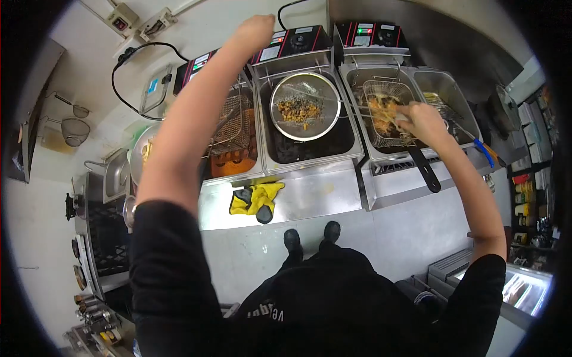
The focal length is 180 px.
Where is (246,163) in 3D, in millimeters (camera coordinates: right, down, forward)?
(-134, -79, 620)

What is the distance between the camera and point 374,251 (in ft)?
4.19

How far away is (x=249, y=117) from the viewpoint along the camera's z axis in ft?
1.76

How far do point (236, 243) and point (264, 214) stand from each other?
40.03 inches

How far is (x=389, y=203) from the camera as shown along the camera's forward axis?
2.011 ft

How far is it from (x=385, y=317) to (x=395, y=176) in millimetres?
1009

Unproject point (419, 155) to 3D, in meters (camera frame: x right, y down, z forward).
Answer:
(0.342, -0.079, 0.370)

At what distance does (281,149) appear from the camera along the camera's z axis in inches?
22.35

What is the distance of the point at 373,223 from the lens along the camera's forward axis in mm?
1271

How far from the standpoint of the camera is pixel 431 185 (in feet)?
1.01

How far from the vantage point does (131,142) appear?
0.89 metres

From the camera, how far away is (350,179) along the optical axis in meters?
0.60

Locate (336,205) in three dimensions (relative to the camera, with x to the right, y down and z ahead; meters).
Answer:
(0.182, 0.067, 0.636)

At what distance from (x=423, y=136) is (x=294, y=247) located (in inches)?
48.14

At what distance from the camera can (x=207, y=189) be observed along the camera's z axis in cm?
67.2

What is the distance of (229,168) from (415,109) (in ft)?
1.93
